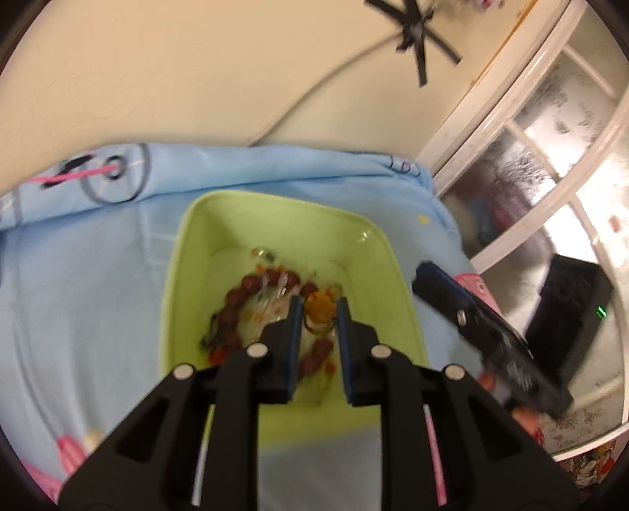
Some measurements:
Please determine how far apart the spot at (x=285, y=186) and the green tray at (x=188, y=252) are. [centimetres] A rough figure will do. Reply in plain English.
The spot at (x=285, y=186) and the green tray at (x=188, y=252) are 16 centimetres apart.
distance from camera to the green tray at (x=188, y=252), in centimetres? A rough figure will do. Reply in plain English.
The estimated depth of the green tray at (x=188, y=252) from the camera is 15 centimetres.
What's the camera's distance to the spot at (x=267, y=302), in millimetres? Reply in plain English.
The spot at (x=267, y=302) appears at a camera distance of 178 millimetres.
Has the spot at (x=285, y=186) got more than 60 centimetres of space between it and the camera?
no
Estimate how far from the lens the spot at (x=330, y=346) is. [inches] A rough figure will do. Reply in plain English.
Relative to the camera, the spot at (x=330, y=346) sits at a depth of 7 inches.
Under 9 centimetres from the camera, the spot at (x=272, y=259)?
no
